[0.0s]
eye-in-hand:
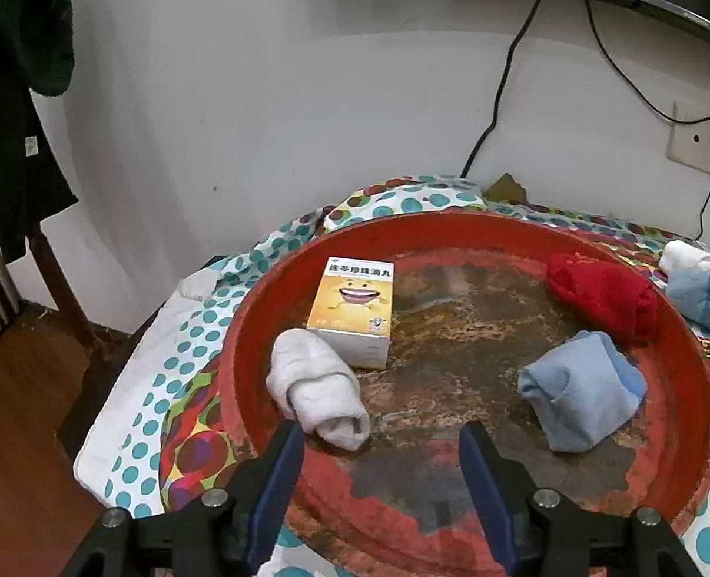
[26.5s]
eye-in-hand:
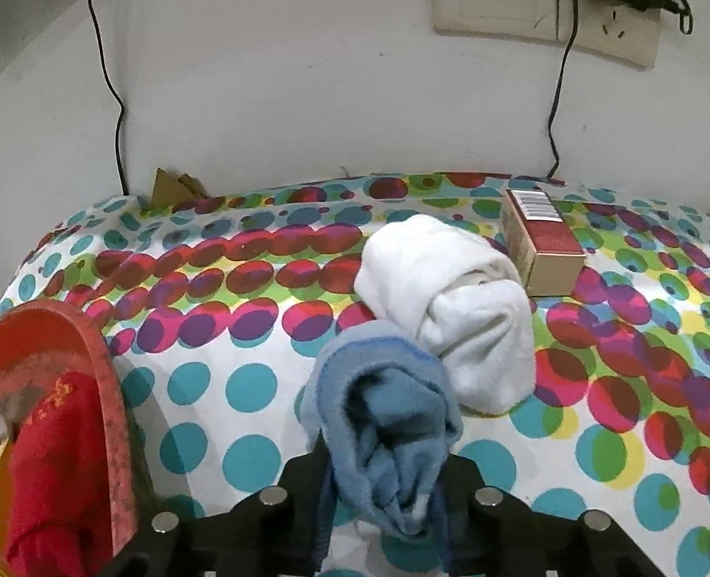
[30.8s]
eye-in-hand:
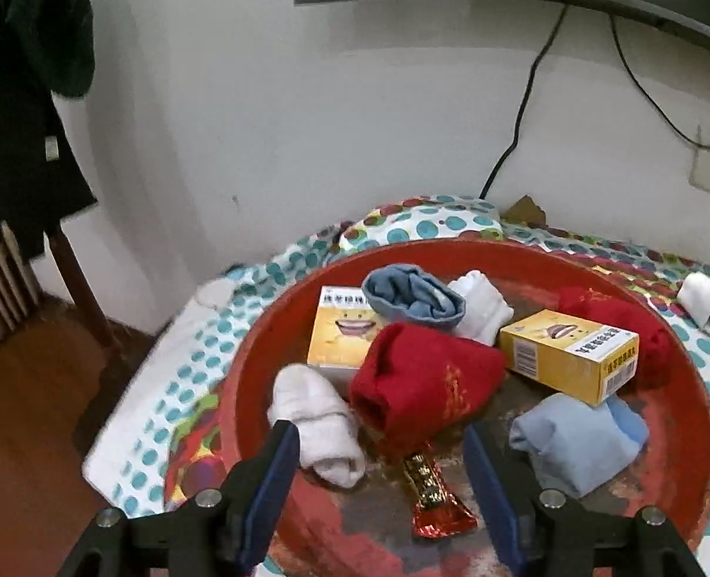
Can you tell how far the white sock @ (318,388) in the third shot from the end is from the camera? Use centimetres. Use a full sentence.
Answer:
The white sock @ (318,388) in the third shot from the end lies at roughly 17.7 cm from the camera.
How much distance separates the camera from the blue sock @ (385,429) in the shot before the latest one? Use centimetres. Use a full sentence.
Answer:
Measured from the camera, the blue sock @ (385,429) in the shot before the latest one is 9.0 cm away.
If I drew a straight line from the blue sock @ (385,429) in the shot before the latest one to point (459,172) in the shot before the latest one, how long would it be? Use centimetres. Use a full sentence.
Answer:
The actual distance between the blue sock @ (385,429) in the shot before the latest one and point (459,172) in the shot before the latest one is close to 23.1 cm.
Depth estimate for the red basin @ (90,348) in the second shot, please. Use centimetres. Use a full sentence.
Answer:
The camera sees the red basin @ (90,348) in the second shot at a depth of 12.8 cm.
